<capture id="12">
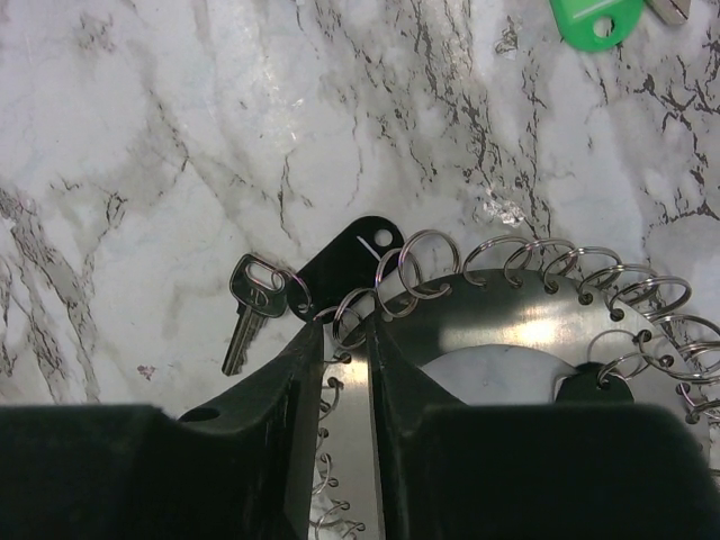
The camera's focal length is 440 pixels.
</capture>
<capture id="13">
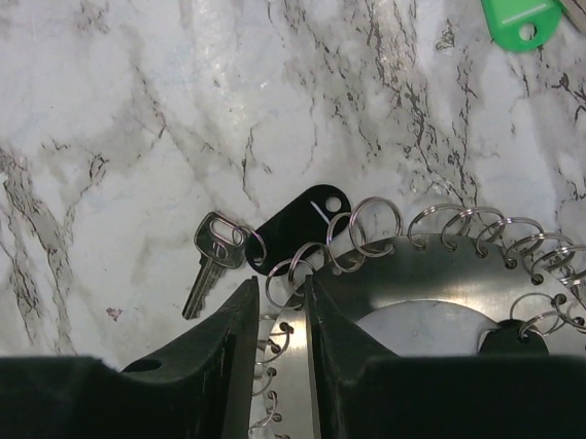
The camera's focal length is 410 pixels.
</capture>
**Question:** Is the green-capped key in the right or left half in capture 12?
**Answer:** Right

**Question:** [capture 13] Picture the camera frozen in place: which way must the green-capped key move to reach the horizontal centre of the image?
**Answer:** Left

